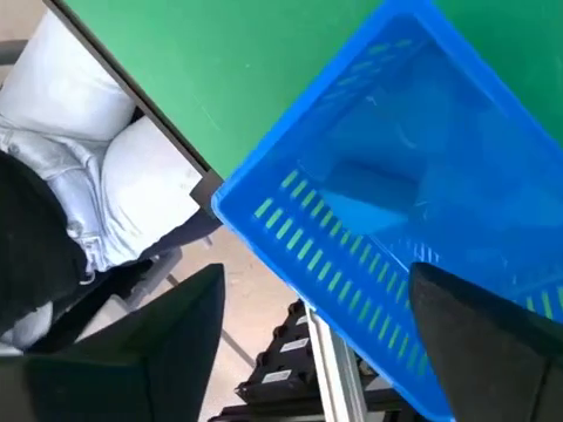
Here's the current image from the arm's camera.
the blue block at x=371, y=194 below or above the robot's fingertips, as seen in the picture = above
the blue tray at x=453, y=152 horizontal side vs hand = right
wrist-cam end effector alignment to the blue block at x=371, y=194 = right by 3 centimetres, up by 0 centimetres
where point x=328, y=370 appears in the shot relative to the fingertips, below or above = below
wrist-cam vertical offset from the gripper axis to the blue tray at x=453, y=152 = up by 2 centimetres
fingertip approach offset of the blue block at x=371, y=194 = 7 centimetres
